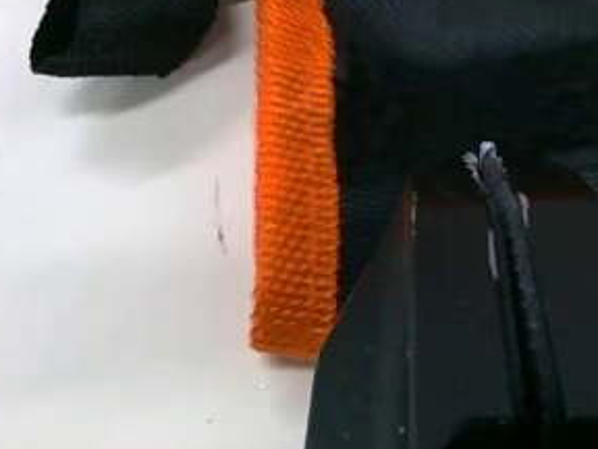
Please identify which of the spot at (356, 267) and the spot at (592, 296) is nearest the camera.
spot at (592, 296)
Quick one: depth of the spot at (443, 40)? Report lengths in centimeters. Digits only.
9.7
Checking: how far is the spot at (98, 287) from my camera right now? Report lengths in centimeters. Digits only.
11.0
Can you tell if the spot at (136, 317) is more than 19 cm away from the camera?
No
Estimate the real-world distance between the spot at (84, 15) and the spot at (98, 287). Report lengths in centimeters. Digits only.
3.7
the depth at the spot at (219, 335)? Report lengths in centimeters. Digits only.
10.4
